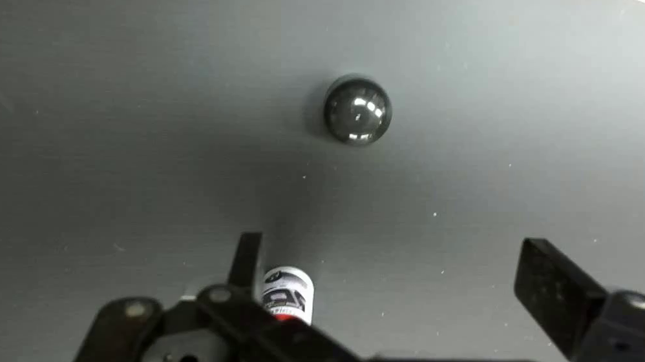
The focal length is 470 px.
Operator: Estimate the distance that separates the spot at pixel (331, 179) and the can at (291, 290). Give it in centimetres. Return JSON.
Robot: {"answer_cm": 10.4}
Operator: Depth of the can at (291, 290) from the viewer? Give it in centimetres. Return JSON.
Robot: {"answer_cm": 40.9}
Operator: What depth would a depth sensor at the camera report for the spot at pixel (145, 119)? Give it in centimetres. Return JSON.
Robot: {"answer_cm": 40.5}
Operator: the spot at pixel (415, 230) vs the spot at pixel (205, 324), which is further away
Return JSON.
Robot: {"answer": "spot at pixel (415, 230)"}
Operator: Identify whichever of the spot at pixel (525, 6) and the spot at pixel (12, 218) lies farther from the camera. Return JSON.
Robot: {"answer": "spot at pixel (12, 218)"}
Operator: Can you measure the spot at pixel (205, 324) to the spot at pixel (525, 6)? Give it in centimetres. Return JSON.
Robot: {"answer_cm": 36.2}
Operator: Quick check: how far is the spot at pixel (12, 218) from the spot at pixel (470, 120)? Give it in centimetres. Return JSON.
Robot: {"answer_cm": 42.7}
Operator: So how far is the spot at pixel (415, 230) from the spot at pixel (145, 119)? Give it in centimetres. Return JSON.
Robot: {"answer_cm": 25.8}
